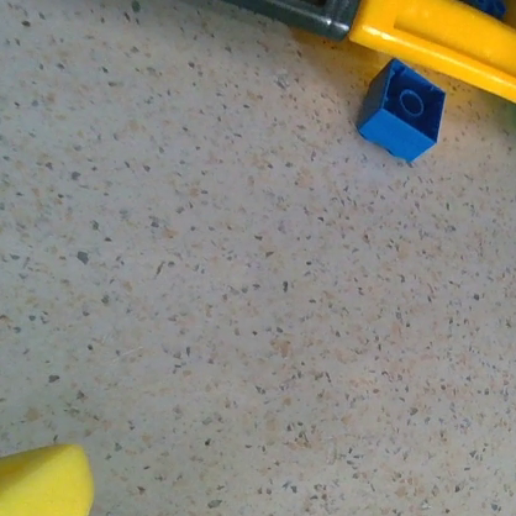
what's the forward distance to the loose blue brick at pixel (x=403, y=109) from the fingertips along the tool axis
I'd say 16.2 centimeters.
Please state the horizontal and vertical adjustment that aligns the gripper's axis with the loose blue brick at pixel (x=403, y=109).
It's 3.2 centimeters to the right and 5.0 centimeters up in the gripper's frame.
